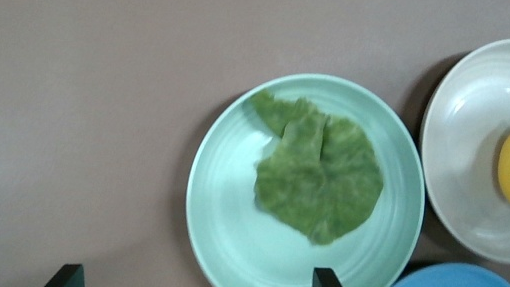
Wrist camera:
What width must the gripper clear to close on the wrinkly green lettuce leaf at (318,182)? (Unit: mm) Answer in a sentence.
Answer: A grasp on the wrinkly green lettuce leaf at (318,182) requires a jaw opening of about 102 mm.
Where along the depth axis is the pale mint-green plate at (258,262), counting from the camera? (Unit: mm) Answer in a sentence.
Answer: The pale mint-green plate at (258,262) sits 309 mm from the camera.
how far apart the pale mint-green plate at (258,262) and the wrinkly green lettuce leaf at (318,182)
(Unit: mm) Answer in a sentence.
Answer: The Euclidean distance from the pale mint-green plate at (258,262) to the wrinkly green lettuce leaf at (318,182) measures 80 mm.
